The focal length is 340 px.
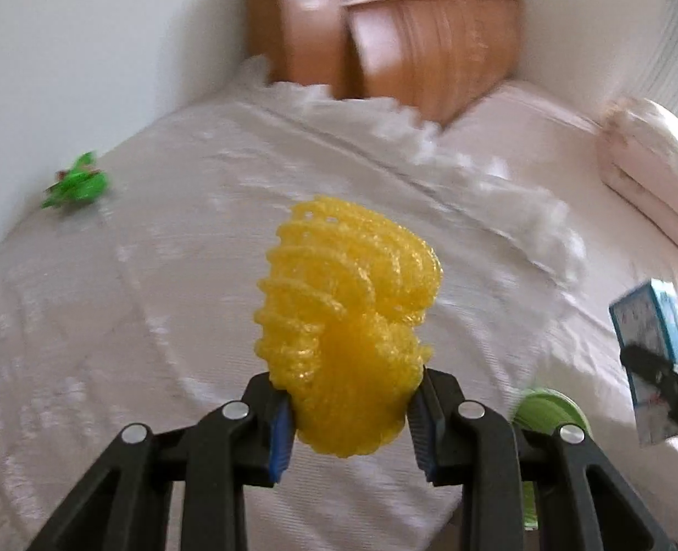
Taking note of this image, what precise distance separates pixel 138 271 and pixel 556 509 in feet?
1.09

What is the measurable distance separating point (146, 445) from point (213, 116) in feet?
1.58

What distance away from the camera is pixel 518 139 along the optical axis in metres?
0.99

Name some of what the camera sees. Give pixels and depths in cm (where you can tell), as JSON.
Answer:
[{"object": "green basket", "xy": [550, 408], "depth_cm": 54.0}, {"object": "carton", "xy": [654, 328]}, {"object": "green wrapper", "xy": [77, 185], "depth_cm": 30.3}, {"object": "yellow foam fruit net", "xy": [344, 317]}, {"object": "wooden headboard", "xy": [385, 26], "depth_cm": 52.2}, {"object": "folded pink quilt", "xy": [671, 174]}]

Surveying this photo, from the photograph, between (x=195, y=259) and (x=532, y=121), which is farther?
(x=532, y=121)

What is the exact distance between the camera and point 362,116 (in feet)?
1.26

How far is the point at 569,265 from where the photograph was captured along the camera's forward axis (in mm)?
294

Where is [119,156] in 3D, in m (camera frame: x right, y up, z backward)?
(-0.311, 0.165, -0.384)

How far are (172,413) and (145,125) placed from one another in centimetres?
42.8

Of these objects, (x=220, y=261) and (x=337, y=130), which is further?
(x=337, y=130)

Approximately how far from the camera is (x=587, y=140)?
1085mm

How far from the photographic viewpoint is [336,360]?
89 mm

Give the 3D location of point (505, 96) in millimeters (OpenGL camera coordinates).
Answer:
(700, 755, -1164)

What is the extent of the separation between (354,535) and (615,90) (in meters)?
1.92

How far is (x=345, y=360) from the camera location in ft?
0.29

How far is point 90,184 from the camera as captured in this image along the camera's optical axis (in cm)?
30.9

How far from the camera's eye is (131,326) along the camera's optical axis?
9.79 inches

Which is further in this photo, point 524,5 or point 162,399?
point 524,5
